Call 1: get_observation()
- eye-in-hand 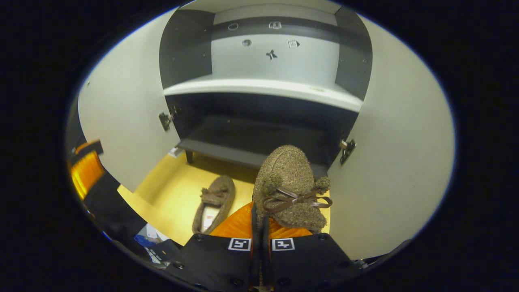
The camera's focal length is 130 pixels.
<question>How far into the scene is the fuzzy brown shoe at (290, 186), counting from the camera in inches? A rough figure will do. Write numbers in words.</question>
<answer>Five inches.</answer>
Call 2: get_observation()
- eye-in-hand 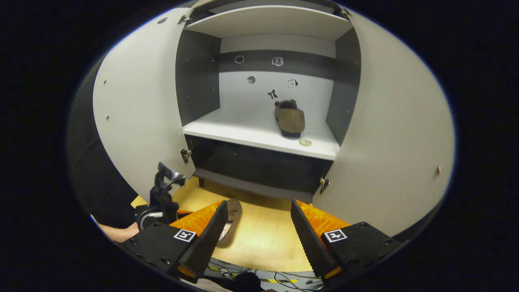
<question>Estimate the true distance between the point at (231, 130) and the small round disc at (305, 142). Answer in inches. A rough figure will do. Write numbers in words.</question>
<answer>Eight inches.</answer>
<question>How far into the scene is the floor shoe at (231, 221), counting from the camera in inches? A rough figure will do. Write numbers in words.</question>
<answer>Fourteen inches.</answer>
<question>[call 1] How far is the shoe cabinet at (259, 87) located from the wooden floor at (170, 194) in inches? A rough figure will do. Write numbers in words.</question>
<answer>Seventeen inches.</answer>
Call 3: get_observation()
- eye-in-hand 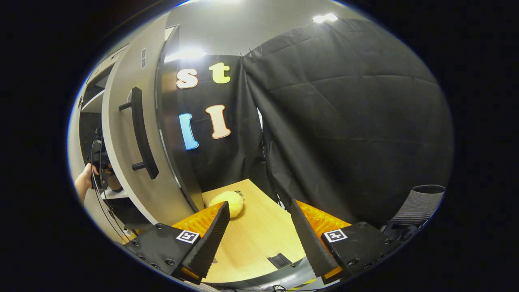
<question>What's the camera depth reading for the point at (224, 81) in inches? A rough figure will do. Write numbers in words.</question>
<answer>Forty inches.</answer>
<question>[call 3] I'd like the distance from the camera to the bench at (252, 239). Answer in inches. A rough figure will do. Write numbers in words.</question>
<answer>Sixteen inches.</answer>
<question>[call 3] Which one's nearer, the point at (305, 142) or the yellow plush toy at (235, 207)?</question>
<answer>The yellow plush toy at (235, 207).</answer>
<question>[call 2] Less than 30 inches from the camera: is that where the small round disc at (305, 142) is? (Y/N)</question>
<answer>Y.</answer>
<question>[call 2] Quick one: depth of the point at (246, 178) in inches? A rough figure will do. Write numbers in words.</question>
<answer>Eighteen inches.</answer>
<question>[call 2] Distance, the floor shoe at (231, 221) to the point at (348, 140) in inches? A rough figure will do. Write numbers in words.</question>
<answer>Seventeen inches.</answer>
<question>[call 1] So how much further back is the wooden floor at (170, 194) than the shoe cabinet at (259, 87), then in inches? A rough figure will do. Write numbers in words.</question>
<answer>Five inches.</answer>
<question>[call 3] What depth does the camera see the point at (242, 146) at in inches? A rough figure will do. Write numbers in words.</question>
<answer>Forty-four inches.</answer>
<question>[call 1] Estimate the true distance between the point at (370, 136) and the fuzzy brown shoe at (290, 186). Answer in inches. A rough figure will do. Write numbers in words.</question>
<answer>Six inches.</answer>
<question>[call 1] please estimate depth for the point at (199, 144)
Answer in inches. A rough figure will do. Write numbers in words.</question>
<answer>Fourteen inches.</answer>
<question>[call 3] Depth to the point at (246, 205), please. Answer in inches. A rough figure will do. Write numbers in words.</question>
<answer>Twenty-five inches.</answer>
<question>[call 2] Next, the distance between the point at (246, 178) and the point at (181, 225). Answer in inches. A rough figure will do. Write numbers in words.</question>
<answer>Fifteen inches.</answer>
